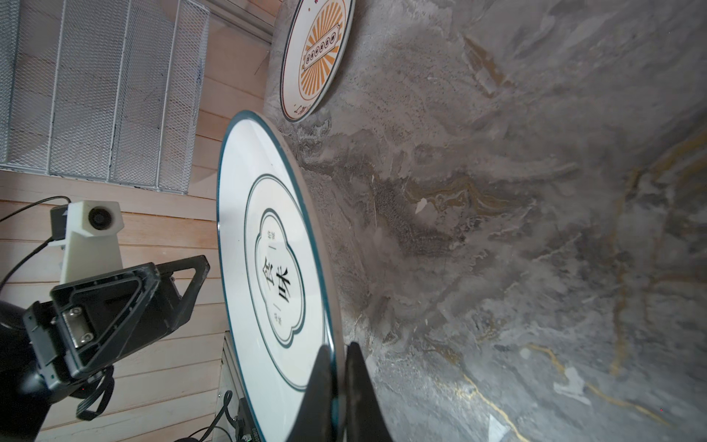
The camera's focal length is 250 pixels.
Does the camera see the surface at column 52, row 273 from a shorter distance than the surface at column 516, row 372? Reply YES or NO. NO
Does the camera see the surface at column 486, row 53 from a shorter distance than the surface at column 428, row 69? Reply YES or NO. YES
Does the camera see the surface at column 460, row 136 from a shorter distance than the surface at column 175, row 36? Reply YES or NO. YES
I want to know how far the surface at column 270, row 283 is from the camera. 172 mm
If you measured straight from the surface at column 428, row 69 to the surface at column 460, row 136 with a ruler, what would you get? 65 mm
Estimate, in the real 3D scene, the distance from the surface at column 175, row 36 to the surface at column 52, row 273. 480 mm
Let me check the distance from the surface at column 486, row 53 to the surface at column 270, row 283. 201 mm
